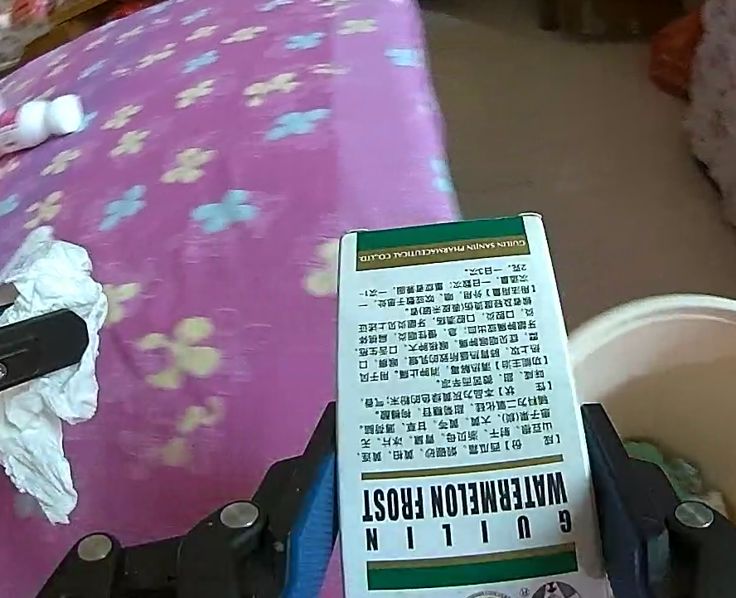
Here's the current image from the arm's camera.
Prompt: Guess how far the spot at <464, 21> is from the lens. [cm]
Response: 136.3 centimeters or so.

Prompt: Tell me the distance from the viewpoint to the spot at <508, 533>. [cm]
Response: Looks like 8.5 centimeters.

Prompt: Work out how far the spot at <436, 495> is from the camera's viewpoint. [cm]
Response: About 9.1 centimeters from the camera.

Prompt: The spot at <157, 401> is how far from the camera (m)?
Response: Roughly 0.233 meters.

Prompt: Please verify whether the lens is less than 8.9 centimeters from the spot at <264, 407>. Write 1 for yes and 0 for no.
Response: 0

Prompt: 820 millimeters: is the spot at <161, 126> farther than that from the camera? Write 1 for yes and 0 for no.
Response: 0

